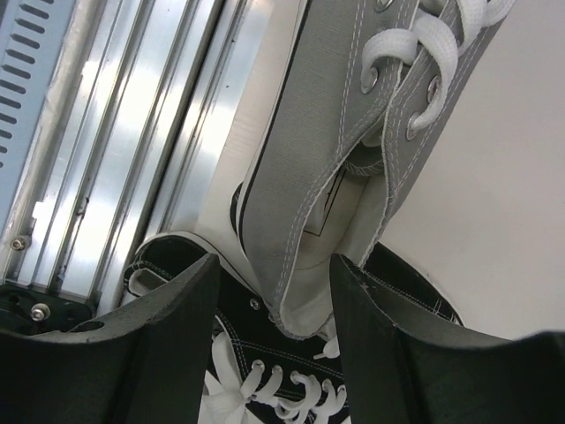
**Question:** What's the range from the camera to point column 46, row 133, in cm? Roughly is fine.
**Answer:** 25 centimeters.

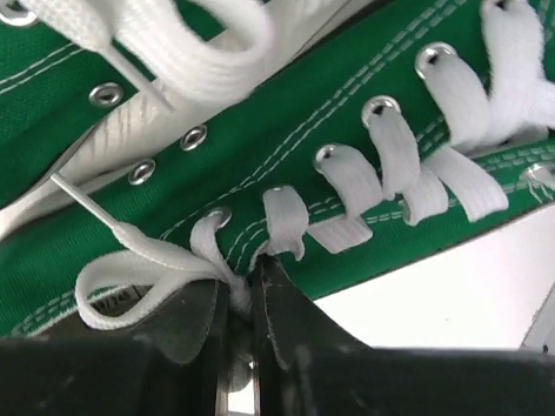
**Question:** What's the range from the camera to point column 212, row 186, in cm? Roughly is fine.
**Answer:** 14 centimeters.

